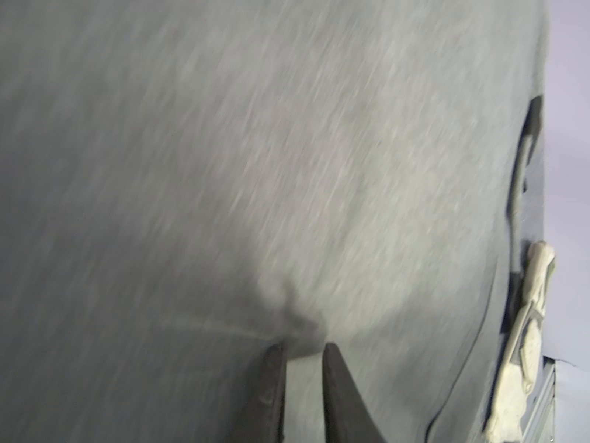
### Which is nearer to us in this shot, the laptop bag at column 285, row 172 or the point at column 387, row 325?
the laptop bag at column 285, row 172

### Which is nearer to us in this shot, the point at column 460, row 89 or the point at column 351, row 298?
the point at column 351, row 298

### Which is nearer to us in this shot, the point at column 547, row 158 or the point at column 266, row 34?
the point at column 266, row 34

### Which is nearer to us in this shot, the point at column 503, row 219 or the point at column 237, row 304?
the point at column 237, row 304

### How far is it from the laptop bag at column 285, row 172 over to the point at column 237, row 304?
approximately 4.3 centimeters

